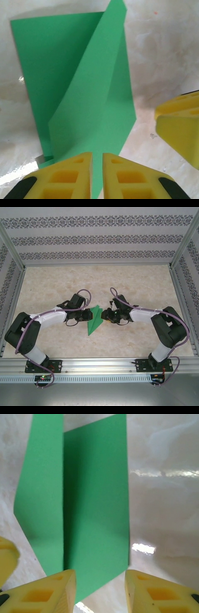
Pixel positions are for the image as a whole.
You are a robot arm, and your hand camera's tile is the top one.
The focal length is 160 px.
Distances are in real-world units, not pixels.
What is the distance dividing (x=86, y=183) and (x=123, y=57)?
11.8cm

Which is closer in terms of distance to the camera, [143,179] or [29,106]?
[143,179]

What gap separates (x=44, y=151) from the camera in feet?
0.401

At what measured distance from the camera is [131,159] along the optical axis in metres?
0.175

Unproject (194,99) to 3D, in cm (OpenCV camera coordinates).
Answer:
(7.5, 0.0, 12.9)

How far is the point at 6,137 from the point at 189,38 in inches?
8.89

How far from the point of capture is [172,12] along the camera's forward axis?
0.182 m

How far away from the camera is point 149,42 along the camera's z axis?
0.169 meters

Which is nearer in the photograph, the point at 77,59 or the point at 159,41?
the point at 77,59

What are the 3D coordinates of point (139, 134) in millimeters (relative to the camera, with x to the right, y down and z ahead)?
(43, 38, 177)

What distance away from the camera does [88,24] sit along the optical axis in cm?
13.0

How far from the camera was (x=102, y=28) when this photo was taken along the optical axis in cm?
12.3

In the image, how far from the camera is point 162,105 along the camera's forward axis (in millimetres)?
139

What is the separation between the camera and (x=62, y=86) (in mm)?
125

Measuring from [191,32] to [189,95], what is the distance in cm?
10.8

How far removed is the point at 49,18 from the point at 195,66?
0.637 ft

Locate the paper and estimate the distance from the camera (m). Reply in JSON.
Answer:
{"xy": [70, 74], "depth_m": 0.127}

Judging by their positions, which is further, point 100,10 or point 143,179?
point 100,10
